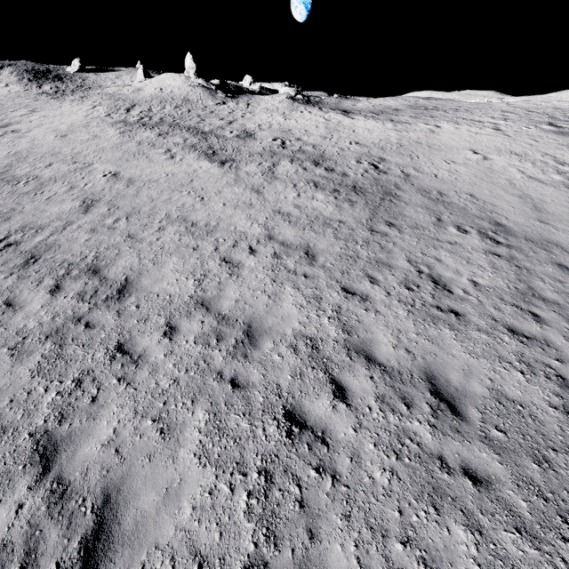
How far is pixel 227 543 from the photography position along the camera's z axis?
3.62 m

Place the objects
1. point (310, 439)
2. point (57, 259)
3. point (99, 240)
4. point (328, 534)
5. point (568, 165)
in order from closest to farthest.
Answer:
point (328, 534) → point (310, 439) → point (57, 259) → point (99, 240) → point (568, 165)

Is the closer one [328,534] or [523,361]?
[328,534]

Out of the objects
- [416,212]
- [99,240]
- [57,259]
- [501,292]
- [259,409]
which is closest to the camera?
[259,409]

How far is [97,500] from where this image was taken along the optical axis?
3.99 meters

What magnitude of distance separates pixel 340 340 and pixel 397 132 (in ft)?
78.4

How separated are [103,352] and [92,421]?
168cm

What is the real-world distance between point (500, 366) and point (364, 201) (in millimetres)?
9292

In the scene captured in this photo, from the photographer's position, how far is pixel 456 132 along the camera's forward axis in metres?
24.0

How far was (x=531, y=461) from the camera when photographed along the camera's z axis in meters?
4.46

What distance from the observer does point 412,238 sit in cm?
1068

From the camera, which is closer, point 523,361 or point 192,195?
point 523,361

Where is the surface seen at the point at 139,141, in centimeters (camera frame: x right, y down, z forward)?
(-1098, -1078, 2148)

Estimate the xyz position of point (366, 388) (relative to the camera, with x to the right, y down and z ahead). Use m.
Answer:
(1.60, 2.02, 5.55)

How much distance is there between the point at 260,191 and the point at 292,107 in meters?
27.2

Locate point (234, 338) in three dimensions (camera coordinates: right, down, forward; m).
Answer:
(-1.17, 1.25, 6.61)

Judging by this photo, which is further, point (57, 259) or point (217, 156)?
point (217, 156)

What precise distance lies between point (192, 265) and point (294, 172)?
9836 mm

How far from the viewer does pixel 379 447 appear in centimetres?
462

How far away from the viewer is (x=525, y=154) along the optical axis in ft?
63.6

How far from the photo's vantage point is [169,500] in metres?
3.99

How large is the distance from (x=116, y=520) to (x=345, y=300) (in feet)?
20.4

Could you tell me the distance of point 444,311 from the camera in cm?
745
